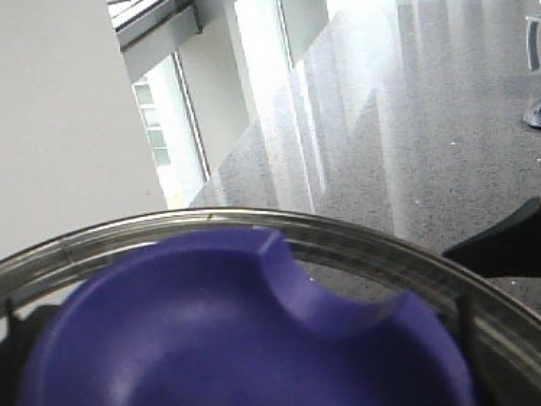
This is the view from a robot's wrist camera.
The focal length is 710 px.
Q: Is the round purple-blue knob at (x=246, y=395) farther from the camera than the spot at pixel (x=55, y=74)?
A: Nope
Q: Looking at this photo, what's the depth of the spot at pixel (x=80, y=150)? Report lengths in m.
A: The camera is 0.731m from the spot at pixel (x=80, y=150).
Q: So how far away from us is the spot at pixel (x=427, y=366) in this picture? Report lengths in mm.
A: The depth is 100mm.
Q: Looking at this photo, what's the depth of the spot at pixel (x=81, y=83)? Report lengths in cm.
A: That's 73.5cm.
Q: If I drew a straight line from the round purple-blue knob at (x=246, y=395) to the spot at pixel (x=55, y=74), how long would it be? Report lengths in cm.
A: Just about 64.3cm.
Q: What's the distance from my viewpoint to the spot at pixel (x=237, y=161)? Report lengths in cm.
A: 105.2cm, roughly.
